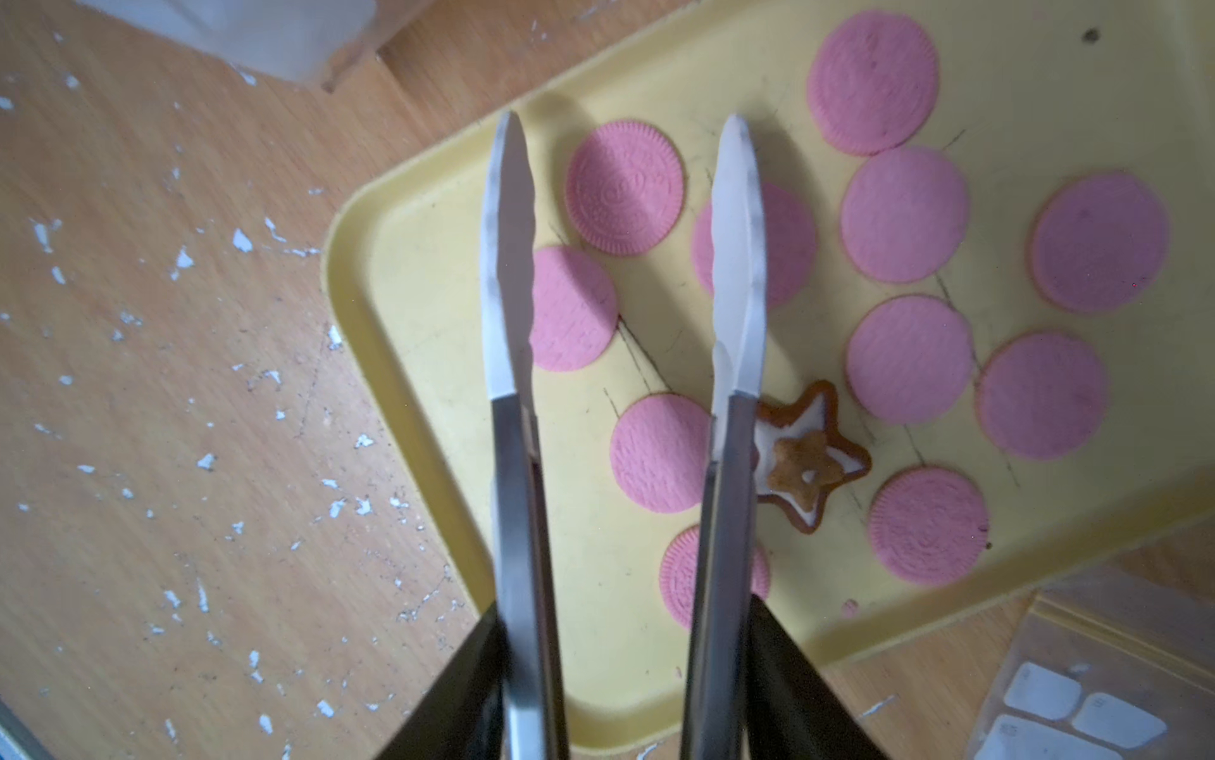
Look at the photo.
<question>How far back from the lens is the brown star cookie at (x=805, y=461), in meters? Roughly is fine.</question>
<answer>About 0.14 m.</answer>
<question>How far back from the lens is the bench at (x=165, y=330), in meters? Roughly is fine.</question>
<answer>About 0.17 m.</answer>
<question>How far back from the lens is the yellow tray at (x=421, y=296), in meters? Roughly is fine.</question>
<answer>About 0.16 m.</answer>
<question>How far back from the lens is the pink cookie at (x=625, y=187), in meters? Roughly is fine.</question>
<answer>About 0.15 m.</answer>
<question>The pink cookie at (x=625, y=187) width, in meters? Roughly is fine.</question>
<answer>About 0.04 m.</answer>
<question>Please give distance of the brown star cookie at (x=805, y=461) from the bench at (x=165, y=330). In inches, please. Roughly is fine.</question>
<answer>About 10 in.</answer>
